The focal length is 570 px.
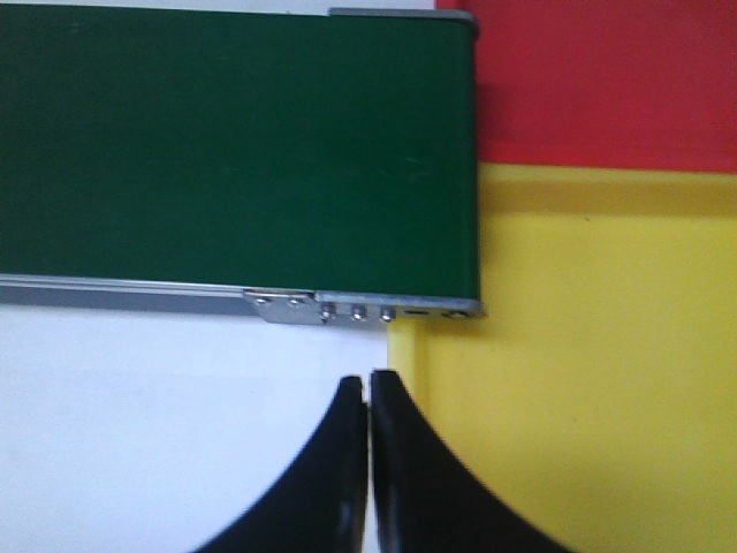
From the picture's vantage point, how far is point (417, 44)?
0.300 metres

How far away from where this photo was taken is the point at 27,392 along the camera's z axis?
320mm

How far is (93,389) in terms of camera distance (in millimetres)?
320

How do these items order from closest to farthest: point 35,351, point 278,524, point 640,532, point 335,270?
point 278,524 → point 335,270 → point 640,532 → point 35,351

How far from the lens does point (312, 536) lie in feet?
0.210

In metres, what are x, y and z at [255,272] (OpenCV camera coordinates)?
(-0.052, 0.004, 0.267)

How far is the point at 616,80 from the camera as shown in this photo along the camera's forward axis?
14.53 inches

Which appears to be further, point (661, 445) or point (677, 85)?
point (677, 85)

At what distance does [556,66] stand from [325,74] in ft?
0.550

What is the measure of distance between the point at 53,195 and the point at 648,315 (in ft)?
1.061

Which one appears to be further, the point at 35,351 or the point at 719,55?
the point at 719,55

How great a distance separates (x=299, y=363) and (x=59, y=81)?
196 mm

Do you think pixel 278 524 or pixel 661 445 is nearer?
pixel 278 524

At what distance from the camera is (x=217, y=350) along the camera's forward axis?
1.070 ft

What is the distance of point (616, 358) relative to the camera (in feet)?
1.050

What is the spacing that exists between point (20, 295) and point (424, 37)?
10.64 inches

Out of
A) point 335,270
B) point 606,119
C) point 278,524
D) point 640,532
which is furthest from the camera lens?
point 606,119

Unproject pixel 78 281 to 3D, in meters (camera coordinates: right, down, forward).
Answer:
(-0.134, 0.009, 0.267)

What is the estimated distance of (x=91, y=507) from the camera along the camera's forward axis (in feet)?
0.994

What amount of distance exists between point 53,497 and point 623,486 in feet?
0.989

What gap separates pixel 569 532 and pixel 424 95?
23.7cm

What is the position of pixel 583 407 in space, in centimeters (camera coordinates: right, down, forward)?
(12.0, 7.9, 31.3)

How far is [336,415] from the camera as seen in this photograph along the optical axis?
0.315 feet
